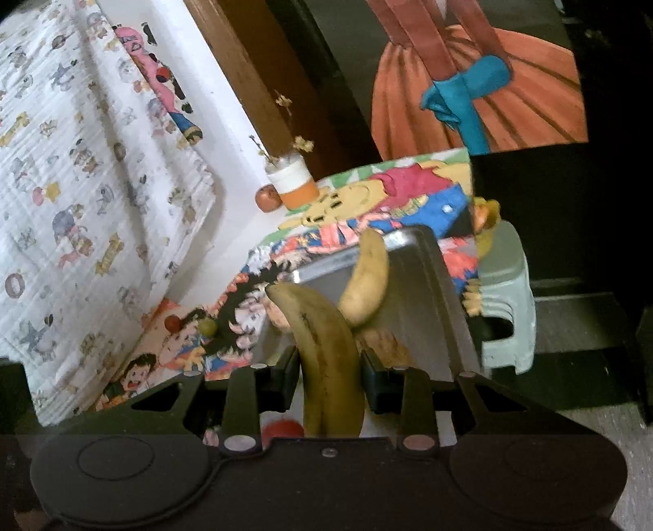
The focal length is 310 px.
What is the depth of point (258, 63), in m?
0.543
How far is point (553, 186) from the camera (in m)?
0.642
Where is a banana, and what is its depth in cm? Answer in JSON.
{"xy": [334, 399], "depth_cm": 11.2}
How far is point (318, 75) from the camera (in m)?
0.696
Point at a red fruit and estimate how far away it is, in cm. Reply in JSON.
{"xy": [280, 428], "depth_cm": 20.0}
